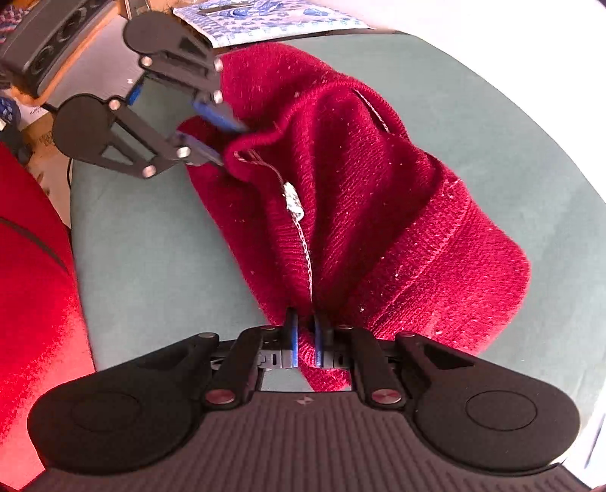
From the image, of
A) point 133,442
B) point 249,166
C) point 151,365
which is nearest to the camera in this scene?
point 133,442

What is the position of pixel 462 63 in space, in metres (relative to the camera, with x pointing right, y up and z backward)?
(0.336, 0.403, -0.448)

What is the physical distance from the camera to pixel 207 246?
0.715 ft

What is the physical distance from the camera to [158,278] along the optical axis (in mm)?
203

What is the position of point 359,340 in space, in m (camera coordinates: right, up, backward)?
(0.017, -0.031, -0.090)

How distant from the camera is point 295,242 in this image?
0.489 ft

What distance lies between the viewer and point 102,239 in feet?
0.70

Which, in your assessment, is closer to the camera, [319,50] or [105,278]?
[105,278]

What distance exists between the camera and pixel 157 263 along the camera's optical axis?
0.683 ft

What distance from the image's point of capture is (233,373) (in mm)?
66

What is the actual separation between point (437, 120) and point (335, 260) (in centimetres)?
29.7

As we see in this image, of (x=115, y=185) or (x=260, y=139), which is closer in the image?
(x=260, y=139)

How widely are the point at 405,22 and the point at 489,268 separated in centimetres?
68.8

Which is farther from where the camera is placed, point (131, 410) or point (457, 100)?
point (457, 100)

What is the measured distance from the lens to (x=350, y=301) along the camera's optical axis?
0.464 feet

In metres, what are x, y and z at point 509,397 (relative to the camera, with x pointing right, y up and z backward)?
(0.048, -0.036, -0.048)

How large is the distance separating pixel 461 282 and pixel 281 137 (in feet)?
0.48

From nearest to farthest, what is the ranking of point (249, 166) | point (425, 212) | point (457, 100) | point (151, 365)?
point (151, 365) → point (425, 212) → point (249, 166) → point (457, 100)

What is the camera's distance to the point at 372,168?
0.17m

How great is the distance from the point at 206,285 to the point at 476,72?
25.04 inches

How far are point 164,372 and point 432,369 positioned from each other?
0.07 metres

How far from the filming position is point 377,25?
566 millimetres

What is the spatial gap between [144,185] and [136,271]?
0.309 feet
